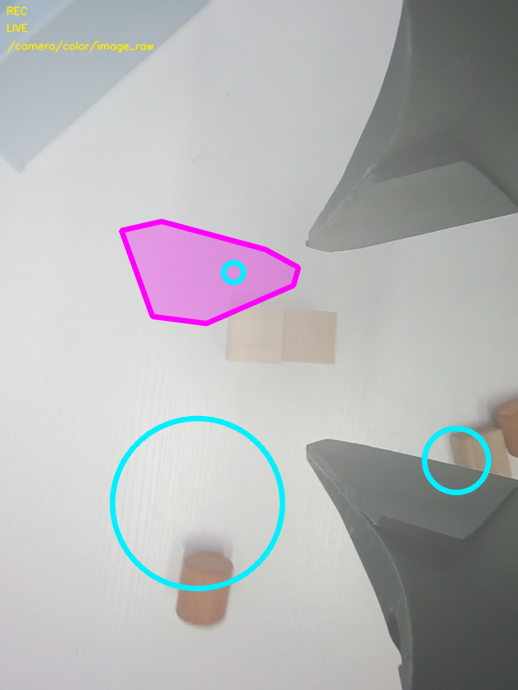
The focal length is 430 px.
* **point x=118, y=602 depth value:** 247 mm
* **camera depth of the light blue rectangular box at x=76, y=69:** 219 mm
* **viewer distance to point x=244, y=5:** 267 mm
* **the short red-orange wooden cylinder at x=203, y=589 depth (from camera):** 228 mm
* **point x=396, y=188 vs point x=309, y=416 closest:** point x=396, y=188
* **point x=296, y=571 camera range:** 263 mm
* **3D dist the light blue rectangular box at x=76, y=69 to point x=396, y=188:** 212 mm
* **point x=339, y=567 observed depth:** 268 mm
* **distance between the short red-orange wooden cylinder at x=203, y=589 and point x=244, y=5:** 351 mm
